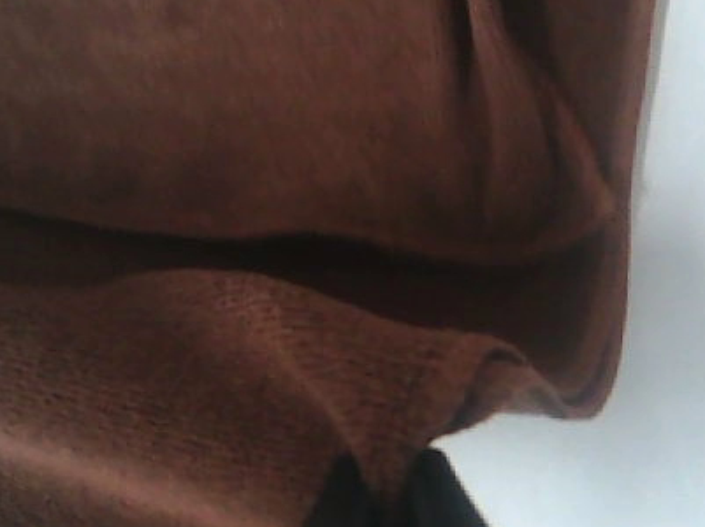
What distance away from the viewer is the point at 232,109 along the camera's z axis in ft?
0.660

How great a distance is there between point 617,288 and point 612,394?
2.5 centimetres

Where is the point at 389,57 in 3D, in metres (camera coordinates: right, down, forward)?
(0.008, -0.043, 0.185)

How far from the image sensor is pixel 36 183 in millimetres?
227

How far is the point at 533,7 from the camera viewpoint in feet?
0.567

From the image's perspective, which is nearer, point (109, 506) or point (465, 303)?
point (109, 506)

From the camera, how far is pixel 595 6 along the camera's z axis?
169 mm

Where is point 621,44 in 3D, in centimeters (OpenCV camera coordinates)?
(5.1, -4.2, 16.8)

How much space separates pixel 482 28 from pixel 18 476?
0.121 m

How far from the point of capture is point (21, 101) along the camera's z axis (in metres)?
0.225

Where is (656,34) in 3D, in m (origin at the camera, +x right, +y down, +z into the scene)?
(0.059, -0.044, 0.171)

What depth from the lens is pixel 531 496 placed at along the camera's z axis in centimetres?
19.8

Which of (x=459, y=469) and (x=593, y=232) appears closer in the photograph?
(x=593, y=232)

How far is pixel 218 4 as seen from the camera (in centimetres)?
19.8

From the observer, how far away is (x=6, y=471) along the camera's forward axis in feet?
0.522

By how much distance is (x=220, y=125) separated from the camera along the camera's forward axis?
0.203 meters

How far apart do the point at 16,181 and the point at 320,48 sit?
0.300 ft

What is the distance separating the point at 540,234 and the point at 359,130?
1.76 inches

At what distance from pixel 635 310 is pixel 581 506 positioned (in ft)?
0.154
